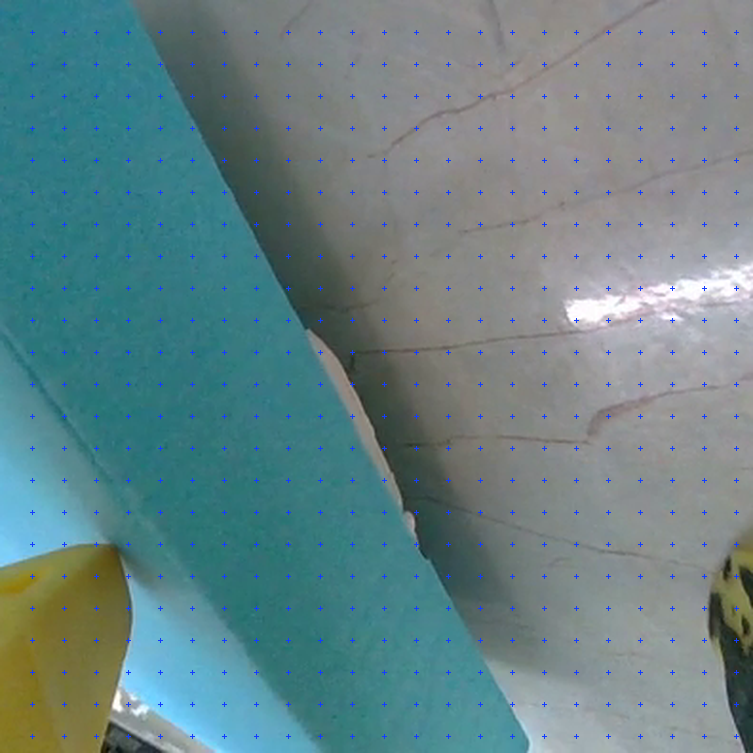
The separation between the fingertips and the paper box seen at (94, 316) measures 5.1 centimetres.
